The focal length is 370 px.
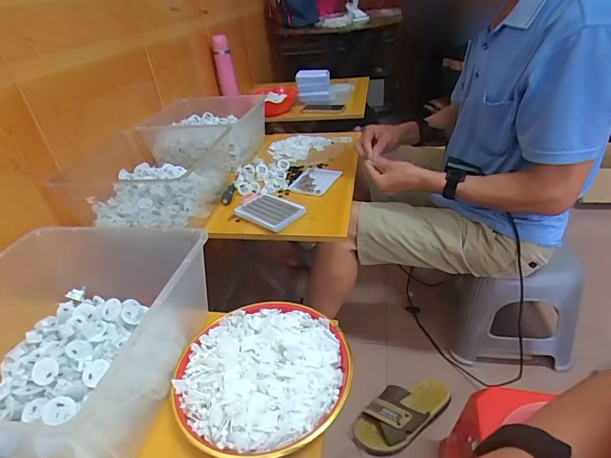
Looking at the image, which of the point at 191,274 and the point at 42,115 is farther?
the point at 42,115

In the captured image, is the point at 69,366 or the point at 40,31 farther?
the point at 40,31

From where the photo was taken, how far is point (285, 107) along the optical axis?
132.4 cm

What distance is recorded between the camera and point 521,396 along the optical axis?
0.647m

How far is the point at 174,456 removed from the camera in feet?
1.338

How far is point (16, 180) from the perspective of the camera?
2.185 ft

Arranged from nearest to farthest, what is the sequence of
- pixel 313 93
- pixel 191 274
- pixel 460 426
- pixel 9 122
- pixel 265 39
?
pixel 191 274 < pixel 9 122 < pixel 460 426 < pixel 313 93 < pixel 265 39

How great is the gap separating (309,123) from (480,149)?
0.704 meters

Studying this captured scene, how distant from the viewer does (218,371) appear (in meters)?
0.450

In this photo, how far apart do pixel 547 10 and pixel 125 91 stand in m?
0.909

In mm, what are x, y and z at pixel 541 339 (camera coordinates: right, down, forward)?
(590, 277, 928)

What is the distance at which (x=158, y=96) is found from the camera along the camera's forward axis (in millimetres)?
1080

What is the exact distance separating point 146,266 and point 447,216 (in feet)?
2.030

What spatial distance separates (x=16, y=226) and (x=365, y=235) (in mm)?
683

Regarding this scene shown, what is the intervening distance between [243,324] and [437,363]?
2.365ft

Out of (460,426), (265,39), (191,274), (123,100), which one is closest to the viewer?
(191,274)

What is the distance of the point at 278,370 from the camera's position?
0.455 metres

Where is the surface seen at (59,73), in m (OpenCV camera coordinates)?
(-0.483, -0.307, 0.728)

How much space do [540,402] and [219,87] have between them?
4.252ft

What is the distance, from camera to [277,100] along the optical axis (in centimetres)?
132.0

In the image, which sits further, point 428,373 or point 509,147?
point 428,373

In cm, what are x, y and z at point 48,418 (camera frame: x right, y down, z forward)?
(-28.9, 21.4, 41.7)

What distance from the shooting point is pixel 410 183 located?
772 millimetres
